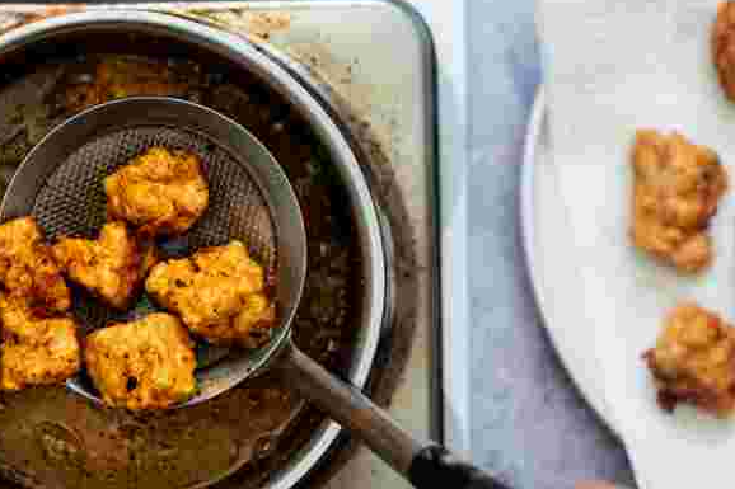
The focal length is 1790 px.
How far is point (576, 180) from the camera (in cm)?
74.6
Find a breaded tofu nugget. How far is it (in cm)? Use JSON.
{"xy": [675, 198], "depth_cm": 72.6}
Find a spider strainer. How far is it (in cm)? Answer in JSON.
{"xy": [224, 221], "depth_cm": 69.8}
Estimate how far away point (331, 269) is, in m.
0.698
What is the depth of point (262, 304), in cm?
66.8
